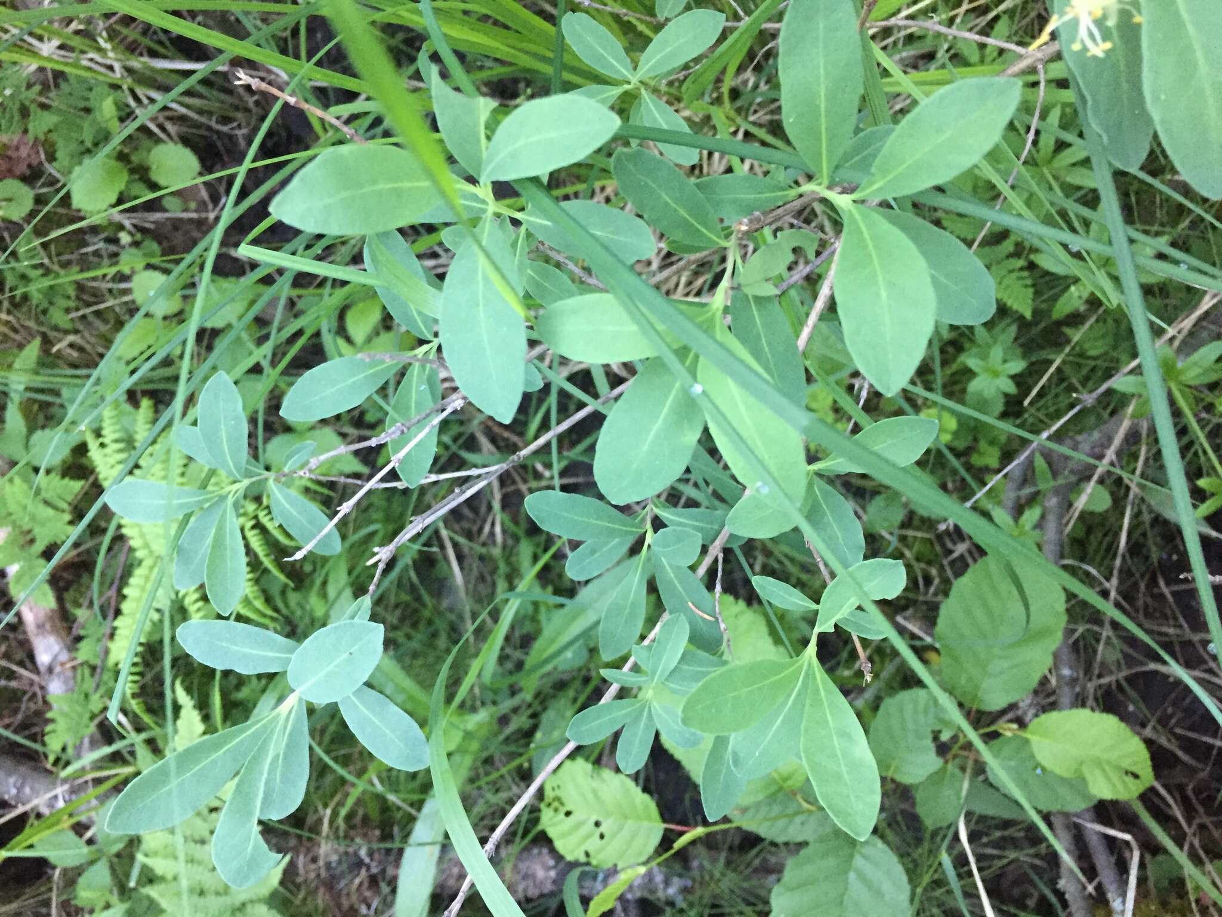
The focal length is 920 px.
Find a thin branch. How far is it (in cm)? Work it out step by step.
Location: (376, 478)
Edges: (286, 560), (465, 396)
Apparent size = √((465 − 286)² + (560 − 396)²) = 243 px
True size ≈ 7.5 cm
Depth = focal length × true size ÷ apparent size = 920 × 7.5 ÷ 243 = 28.4 cm
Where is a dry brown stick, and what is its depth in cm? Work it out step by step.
Location: (480, 485)
Edges: (366, 565), (629, 379)
Apparent size = √((629 − 366)² + (565 − 379)²) = 322 px
True size ≈ 11.4 cm
Depth = focal length × true size ÷ apparent size = 920 × 11.4 ÷ 322 = 32.6 cm
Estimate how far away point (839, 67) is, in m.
0.215
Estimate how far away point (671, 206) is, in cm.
23.6
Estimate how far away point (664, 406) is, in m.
0.224
